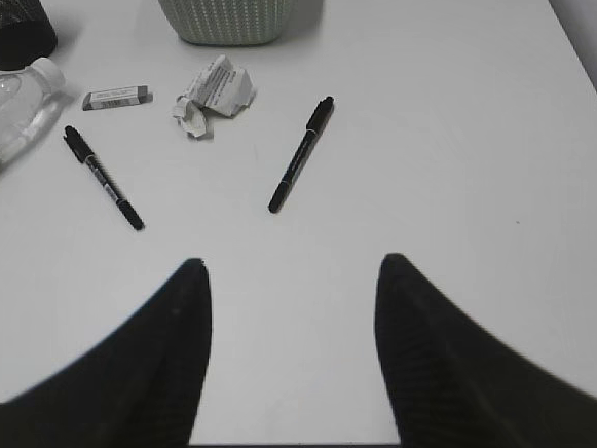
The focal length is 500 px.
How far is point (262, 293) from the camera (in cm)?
36.5
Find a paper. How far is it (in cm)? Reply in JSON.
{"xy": [221, 88], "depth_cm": 46.5}
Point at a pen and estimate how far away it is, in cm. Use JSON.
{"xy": [73, 138], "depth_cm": 45.2}
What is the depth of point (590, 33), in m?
0.53
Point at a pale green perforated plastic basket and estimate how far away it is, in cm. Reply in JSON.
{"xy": [214, 3], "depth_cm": 48.4}
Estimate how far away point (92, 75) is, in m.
0.52
